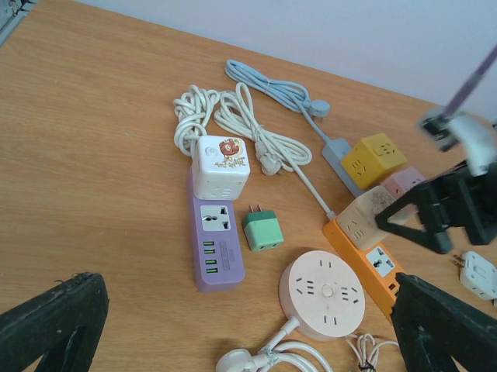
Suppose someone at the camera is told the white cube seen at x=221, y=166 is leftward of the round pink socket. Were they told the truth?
Yes.

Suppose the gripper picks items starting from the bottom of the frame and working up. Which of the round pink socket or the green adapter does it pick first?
The round pink socket.

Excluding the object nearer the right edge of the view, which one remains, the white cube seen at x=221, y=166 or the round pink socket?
The white cube.

